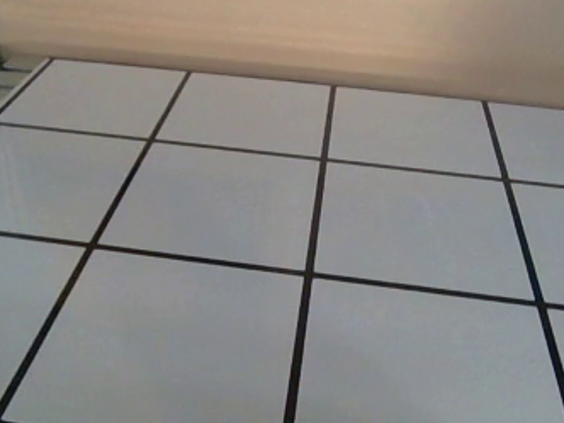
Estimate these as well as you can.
Measure the spot at pixel (552, 133) to the spot at pixel (199, 253), straight line. In mm, please. approx. 244 mm
What's the camera's distance to the spot at pixel (199, 253), in mm? approx. 304 mm
the depth at the spot at pixel (507, 304), in mm? approx. 289 mm
Tell me the distance from the camera to the spot at pixel (552, 133). In mm, please. approx. 421 mm
